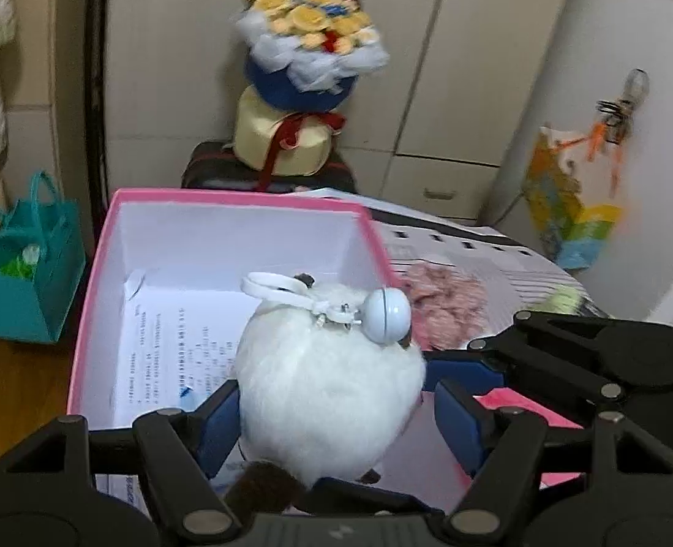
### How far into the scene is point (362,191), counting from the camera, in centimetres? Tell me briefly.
Looking through the camera, point (362,191) is about 121.9 centimetres away.

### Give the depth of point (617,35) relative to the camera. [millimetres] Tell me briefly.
Relative to the camera, point (617,35) sits at a depth of 815 millimetres.

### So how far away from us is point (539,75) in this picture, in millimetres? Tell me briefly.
The distance from the camera to point (539,75) is 1119 millimetres.

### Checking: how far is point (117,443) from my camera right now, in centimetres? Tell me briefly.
Point (117,443) is at a depth of 9.0 centimetres.

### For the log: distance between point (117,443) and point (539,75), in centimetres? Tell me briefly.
A string stretched from point (117,443) to point (539,75) would measure 134.3 centimetres.

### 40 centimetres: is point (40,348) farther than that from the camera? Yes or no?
yes

